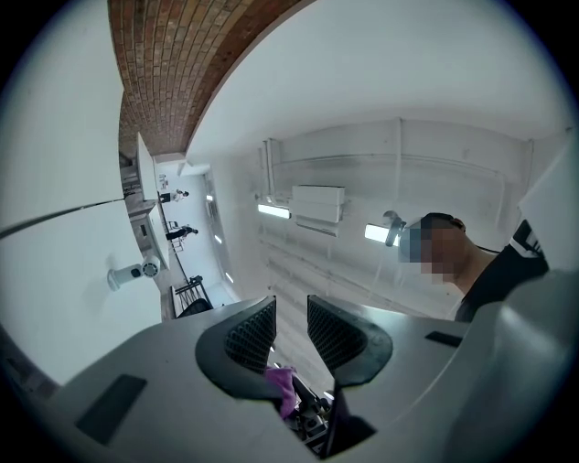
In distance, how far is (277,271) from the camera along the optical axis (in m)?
4.990

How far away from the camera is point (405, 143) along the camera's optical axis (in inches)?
48.51

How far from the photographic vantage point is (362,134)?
1.564 metres

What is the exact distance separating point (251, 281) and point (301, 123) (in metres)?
5.178

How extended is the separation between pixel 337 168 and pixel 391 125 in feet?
3.506

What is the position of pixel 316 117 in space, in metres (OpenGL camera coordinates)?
(0.349, 1.500, -1.500)

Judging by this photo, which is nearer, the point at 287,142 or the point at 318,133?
the point at 318,133

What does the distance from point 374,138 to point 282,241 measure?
134.98 inches

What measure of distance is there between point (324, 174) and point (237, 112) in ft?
5.608

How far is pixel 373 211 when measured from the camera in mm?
2001

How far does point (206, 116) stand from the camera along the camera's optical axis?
1.167 metres

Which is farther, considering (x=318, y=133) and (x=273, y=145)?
(x=273, y=145)

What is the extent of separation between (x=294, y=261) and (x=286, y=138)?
307.2 centimetres

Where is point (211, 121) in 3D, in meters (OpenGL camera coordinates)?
(-0.963, 1.368, -1.309)

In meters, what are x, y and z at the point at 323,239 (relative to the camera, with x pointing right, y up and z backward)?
(0.750, -0.173, -3.019)

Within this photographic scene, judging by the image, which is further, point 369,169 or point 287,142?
point 287,142

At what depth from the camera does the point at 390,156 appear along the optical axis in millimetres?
1454

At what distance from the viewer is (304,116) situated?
1.482m

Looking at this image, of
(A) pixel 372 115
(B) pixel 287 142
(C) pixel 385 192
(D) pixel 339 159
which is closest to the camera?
(A) pixel 372 115

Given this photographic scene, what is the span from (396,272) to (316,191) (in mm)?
2010

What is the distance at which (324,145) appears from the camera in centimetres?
202.7

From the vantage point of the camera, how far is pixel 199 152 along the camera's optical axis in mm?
2511

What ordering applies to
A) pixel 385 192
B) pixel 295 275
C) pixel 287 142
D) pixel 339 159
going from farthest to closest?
pixel 295 275 → pixel 287 142 → pixel 339 159 → pixel 385 192
